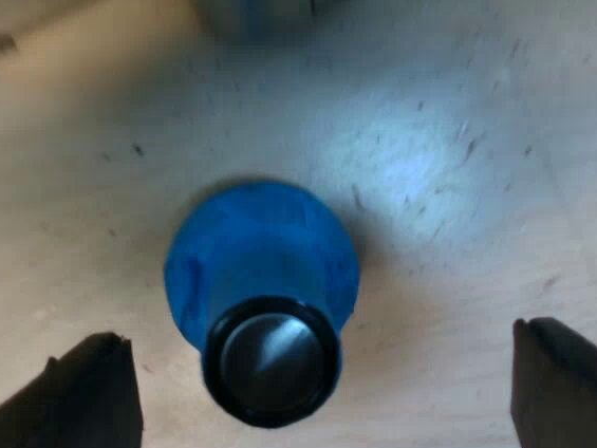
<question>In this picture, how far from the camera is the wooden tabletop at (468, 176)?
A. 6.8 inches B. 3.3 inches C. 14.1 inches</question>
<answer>A. 6.8 inches</answer>
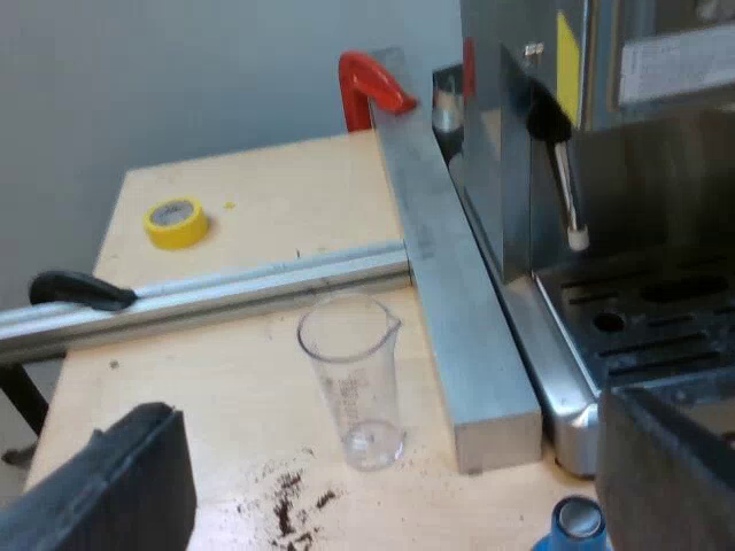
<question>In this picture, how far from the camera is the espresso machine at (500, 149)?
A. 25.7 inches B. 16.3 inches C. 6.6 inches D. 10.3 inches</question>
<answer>B. 16.3 inches</answer>
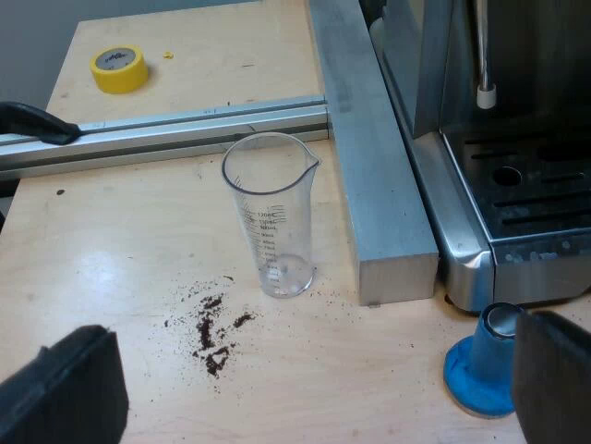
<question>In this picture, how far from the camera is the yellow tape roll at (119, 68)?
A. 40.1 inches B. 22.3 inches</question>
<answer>B. 22.3 inches</answer>
